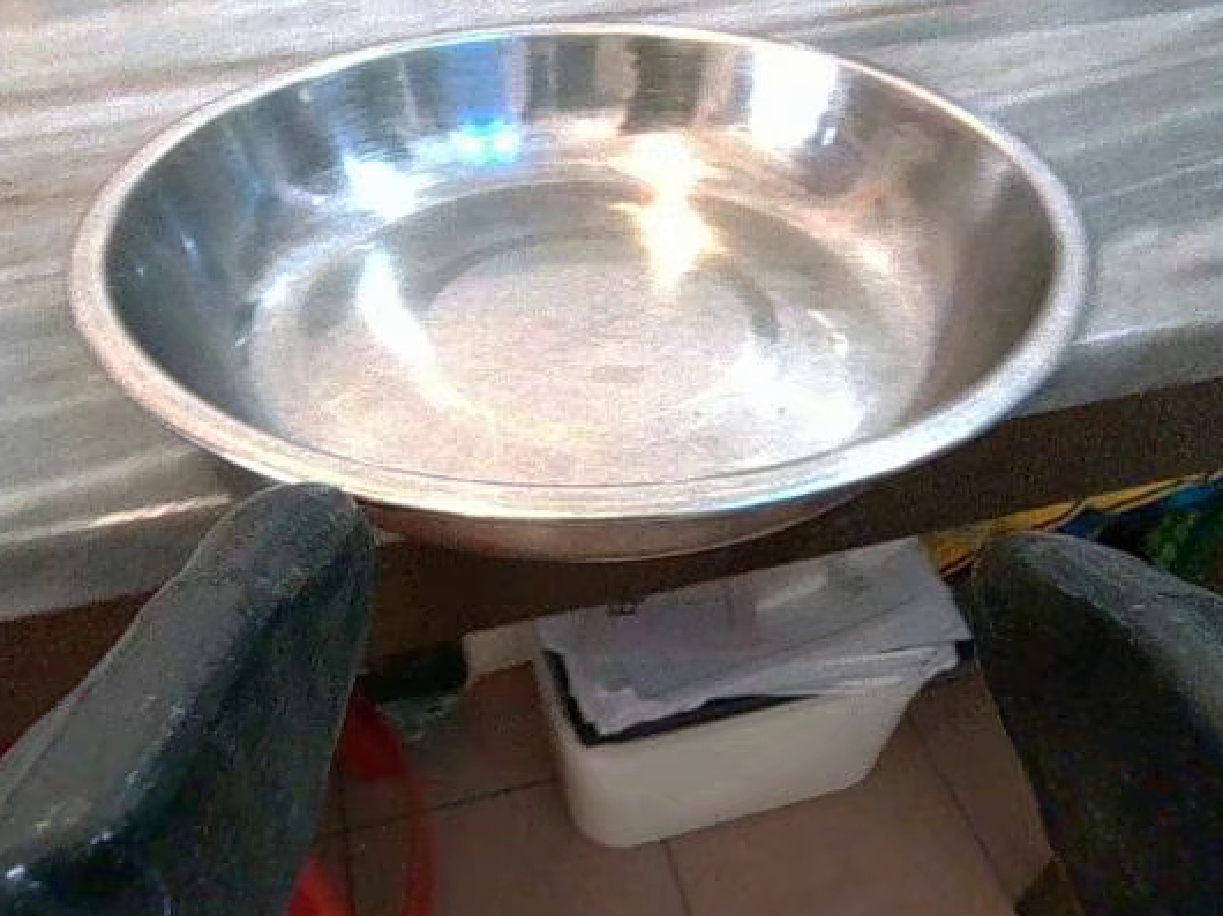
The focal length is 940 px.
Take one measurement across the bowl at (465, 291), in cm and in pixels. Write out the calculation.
True size ≈ 15.3 cm
Edge pixels: (70, 291), (1083, 291)
Apparent size = 1083 - 70 = 1013 px
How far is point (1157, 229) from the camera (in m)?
0.200
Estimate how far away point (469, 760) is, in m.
0.918
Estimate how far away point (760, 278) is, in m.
0.192
